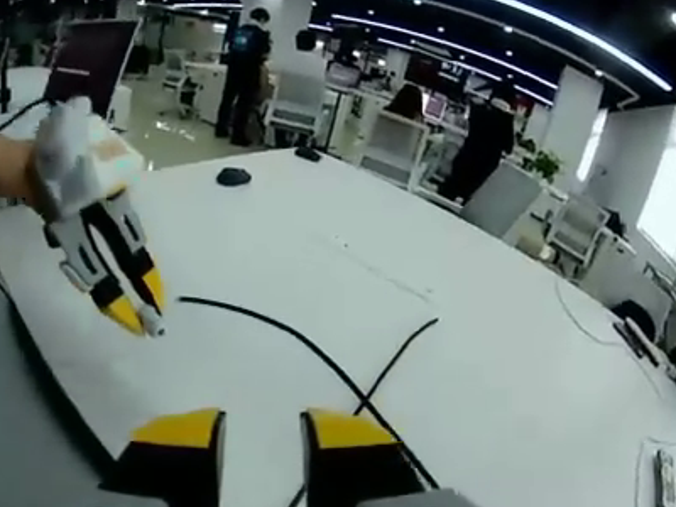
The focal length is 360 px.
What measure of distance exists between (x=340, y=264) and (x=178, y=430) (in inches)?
23.70

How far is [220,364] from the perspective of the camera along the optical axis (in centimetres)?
40.0

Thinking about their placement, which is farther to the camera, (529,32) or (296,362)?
(529,32)

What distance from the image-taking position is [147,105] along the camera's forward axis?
13.345ft

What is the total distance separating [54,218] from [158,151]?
10.585ft

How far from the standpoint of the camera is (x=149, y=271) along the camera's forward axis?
292 mm

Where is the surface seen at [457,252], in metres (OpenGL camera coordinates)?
(0.322, 0.003, -0.922)

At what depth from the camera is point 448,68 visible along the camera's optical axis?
2.88m

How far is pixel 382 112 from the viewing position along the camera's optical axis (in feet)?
7.78

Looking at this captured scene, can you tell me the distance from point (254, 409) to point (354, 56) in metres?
3.84

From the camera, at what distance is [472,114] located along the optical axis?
2479 millimetres

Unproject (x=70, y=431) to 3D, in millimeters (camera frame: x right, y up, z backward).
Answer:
(-256, -183, -247)

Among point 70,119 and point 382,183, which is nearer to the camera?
point 70,119

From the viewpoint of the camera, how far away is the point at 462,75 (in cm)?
286.4

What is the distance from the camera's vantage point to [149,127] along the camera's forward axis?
3.48m

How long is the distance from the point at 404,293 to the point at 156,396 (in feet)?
1.55
